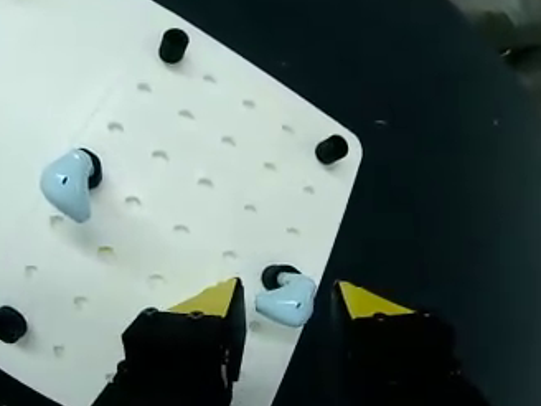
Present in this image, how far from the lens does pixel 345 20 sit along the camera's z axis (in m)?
0.194

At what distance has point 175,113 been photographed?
127 millimetres

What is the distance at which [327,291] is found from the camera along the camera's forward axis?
0.501 feet

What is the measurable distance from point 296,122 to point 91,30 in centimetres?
9.8

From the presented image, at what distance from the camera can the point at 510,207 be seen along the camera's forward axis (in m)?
0.242

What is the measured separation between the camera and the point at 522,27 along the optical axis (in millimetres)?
456

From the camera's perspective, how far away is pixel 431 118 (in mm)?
211

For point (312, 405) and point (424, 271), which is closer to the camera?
point (312, 405)

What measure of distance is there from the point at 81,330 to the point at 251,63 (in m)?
0.137

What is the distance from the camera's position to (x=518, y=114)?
28.9 centimetres

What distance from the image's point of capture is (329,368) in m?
0.146

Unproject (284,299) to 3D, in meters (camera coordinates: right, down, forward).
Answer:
(0.004, 0.028, 0.099)

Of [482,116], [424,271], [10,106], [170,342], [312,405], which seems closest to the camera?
[170,342]

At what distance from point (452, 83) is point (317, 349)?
21.9cm

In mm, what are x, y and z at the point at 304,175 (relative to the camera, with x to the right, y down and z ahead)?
(14, -12, 148)

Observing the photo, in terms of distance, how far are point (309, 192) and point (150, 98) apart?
2.97 inches

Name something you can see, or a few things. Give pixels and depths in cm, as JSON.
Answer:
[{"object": "light blue earbud", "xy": [286, 309], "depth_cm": 9.8}]

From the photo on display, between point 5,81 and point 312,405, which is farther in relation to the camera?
point 312,405
